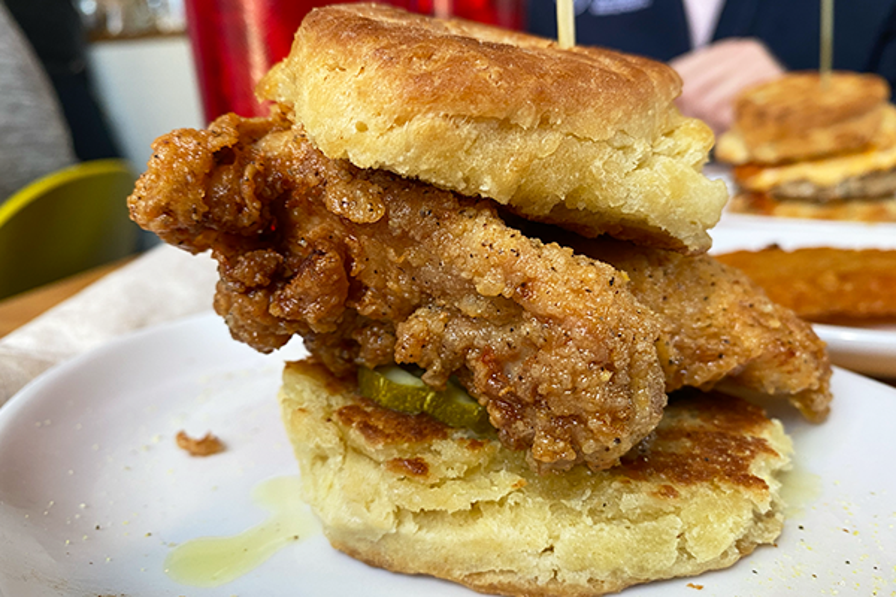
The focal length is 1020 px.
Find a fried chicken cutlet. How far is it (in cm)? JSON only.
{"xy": [429, 287], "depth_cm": 19.6}
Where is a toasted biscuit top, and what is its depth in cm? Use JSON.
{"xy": [805, 118], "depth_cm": 51.3}
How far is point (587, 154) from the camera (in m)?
0.189
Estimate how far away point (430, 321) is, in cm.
19.7
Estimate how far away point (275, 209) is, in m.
0.200
